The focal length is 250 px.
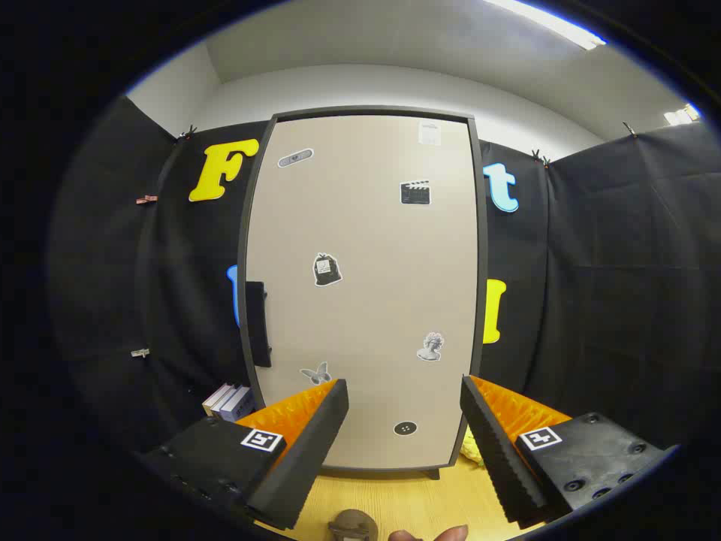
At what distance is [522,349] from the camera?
0.891 metres

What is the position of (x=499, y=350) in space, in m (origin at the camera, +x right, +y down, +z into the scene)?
(0.596, 0.404, 0.896)

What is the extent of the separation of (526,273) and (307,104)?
4.689 feet

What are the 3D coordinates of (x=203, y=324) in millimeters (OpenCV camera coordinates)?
(-684, 247, 870)

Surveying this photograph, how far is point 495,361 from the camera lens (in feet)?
2.941

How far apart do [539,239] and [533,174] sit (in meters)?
0.388

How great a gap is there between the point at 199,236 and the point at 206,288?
25.5cm

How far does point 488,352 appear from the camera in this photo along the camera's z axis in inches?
35.41

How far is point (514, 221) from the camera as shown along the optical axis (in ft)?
2.953

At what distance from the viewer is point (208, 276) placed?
897 millimetres

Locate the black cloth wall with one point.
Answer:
(639, 285)

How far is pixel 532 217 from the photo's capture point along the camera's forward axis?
0.901 m

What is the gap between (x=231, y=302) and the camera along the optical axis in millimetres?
909

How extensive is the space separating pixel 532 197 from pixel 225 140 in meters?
1.527

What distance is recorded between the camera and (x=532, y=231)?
0.902 metres
